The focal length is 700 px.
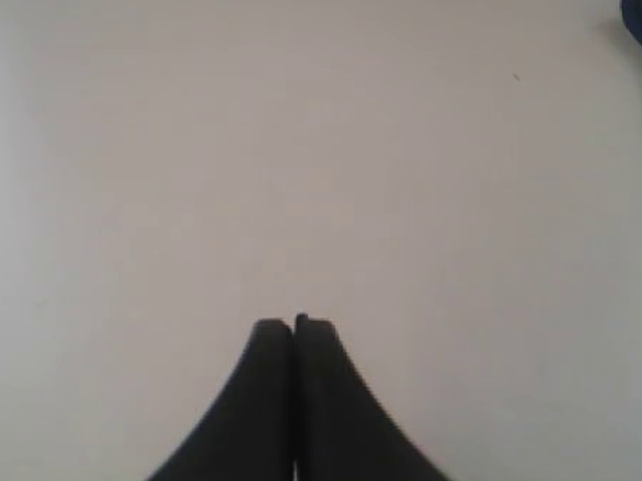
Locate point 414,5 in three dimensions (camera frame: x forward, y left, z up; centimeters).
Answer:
(44.2, -6.0, 15.0)

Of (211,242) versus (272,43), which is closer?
(211,242)

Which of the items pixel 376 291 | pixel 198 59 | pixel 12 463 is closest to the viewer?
pixel 12 463

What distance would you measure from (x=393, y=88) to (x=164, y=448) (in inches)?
8.90

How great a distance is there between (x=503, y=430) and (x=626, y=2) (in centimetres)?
31.2

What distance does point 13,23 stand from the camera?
40.3 cm

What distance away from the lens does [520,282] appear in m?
0.285

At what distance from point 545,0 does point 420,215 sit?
225 mm

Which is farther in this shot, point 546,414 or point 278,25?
point 278,25

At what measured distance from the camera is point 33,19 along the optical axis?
1.340 feet

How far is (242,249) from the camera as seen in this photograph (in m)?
0.288

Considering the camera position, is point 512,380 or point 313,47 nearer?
point 512,380

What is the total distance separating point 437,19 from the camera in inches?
16.93

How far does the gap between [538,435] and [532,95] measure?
20.0 cm

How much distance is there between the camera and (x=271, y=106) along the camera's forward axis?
1.178ft

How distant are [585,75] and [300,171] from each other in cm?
17.9

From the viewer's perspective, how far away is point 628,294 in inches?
11.14

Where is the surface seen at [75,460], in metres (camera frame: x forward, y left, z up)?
(0.224, 0.077, -0.068)

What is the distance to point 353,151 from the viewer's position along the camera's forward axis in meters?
0.336

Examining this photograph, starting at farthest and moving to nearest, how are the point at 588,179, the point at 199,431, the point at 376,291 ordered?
the point at 588,179 → the point at 376,291 → the point at 199,431

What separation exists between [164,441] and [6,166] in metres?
0.159

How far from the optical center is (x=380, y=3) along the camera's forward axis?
1.451 ft

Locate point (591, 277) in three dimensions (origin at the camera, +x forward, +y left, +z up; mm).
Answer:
(288, -106, -14)
